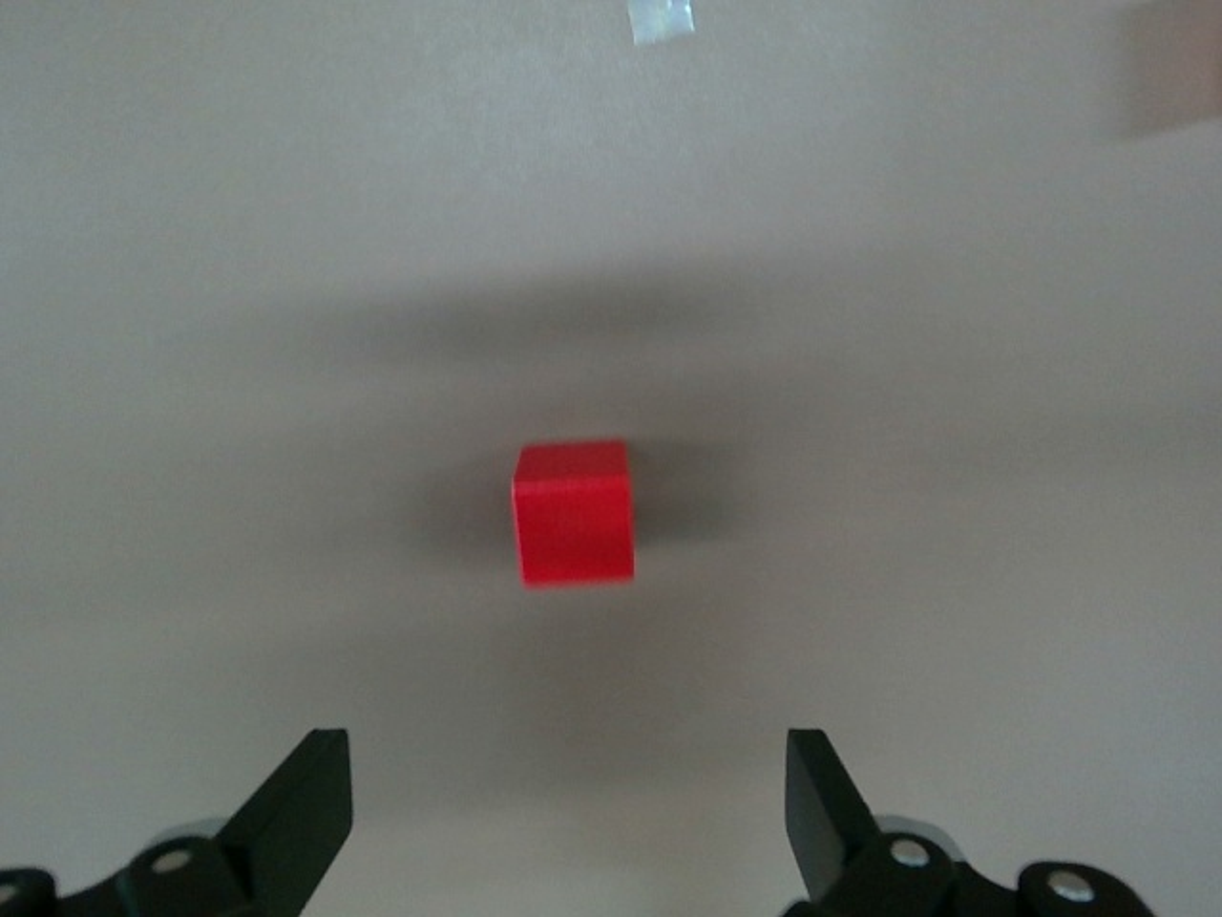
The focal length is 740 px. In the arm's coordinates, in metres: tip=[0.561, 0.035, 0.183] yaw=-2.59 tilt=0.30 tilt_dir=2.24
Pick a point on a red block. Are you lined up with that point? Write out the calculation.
Red block: pixel (569, 486)
Going straight down, the gripper lands at: (578, 483)
Gap right in the picture: about -0.003 m
Gap up in the picture: about -0.001 m
Picture right, in the arm's axes = (cos(yaw), sin(yaw)) = (cos(-2.59), sin(-2.59)) = (-0.852, -0.524)
Picture up, in the arm's axes = (-sin(yaw), cos(yaw)) = (0.524, -0.852)
Move = gap right * picture right + gap up * picture up = -0.003 * (-0.852, -0.524) + (-0.001) * (0.524, -0.852) = (0.002, 0.002) m
New position = tip + move = (0.561, 0.035) + (0.002, 0.002) = (0.563, 0.037) m
Length of the move = sqrt(0.002^2 + 0.002^2) = 0.003 m
Lined up (within 0.02 m)? 0.003 < 0.02, so yes
